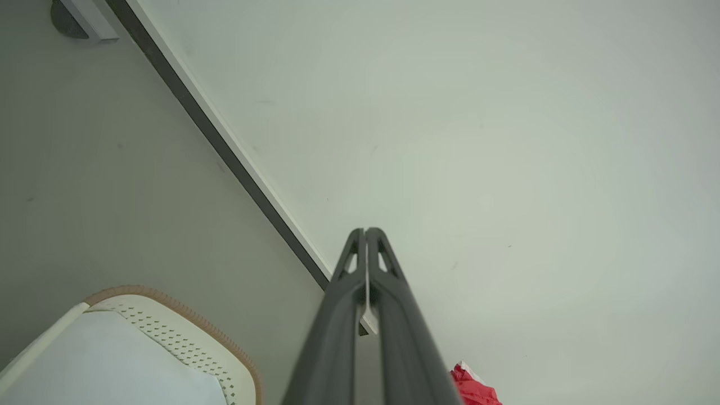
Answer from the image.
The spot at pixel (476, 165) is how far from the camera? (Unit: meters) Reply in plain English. The distance from the camera to the spot at pixel (476, 165) is 0.637 m.
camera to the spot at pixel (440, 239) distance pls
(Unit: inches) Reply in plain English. The distance from the camera to the spot at pixel (440, 239) is 30.1 in.
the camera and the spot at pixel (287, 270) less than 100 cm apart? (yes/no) Yes
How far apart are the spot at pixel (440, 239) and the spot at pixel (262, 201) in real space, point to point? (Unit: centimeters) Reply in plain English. Straight-line distance, the spot at pixel (440, 239) to the spot at pixel (262, 201): 50.2 cm.
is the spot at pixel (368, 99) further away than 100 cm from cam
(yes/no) No
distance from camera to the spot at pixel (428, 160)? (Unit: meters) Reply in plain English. Measured from the camera, the spot at pixel (428, 160) is 0.645 m away.
